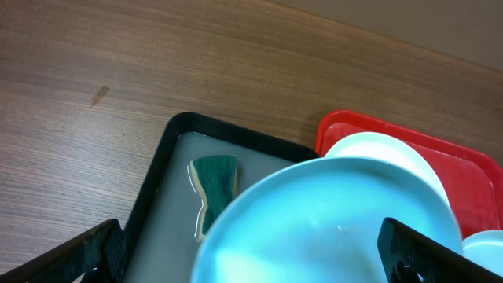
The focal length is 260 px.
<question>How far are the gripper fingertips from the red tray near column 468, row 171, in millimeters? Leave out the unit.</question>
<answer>438</answer>
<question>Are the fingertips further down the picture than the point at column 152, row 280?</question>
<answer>no</answer>
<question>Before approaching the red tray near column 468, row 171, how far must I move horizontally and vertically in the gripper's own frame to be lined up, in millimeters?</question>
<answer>329 to the right, then 136 down</answer>
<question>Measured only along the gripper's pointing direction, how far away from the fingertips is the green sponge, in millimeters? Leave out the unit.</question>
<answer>173</answer>
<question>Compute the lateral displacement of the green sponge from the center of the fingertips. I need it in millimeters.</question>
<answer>44 to the left</answer>
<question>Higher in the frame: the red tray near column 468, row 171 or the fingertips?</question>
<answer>the red tray near column 468, row 171</answer>
